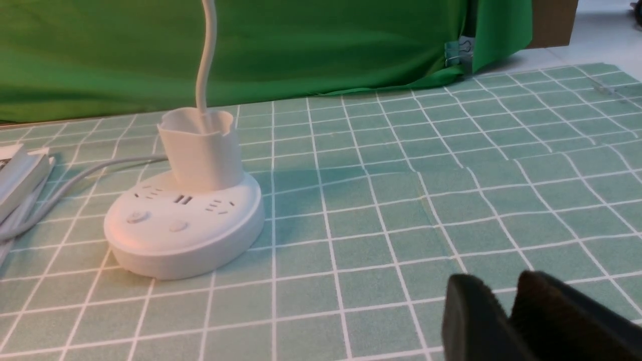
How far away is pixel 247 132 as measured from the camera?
56.3 cm

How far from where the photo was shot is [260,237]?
0.392m

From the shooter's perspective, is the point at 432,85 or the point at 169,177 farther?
the point at 432,85

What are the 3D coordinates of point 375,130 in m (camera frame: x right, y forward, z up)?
(0.066, 0.543, 0.065)

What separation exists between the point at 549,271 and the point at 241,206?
9.58 inches

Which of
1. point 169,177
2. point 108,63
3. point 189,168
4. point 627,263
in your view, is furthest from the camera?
point 108,63

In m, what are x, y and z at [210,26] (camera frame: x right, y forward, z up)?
(-0.084, 0.349, 0.121)

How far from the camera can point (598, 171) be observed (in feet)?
1.428

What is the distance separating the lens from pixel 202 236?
35.3cm

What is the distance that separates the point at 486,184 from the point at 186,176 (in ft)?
0.910

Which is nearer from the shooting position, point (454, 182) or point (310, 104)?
point (454, 182)

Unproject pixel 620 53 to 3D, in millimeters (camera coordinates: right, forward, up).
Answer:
(455, 691, 199)

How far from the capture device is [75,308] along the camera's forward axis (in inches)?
13.35

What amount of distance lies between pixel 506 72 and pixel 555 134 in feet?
0.631

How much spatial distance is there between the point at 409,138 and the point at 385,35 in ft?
0.570

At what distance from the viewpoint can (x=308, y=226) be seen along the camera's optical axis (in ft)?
1.307

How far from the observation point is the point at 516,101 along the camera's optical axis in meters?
0.579

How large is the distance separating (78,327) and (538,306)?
1.045 ft

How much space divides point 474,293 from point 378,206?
0.310 metres

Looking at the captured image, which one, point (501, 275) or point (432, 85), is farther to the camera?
point (432, 85)

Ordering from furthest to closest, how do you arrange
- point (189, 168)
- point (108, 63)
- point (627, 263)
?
1. point (108, 63)
2. point (189, 168)
3. point (627, 263)

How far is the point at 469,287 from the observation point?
10.9 centimetres

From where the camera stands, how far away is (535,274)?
0.376 feet
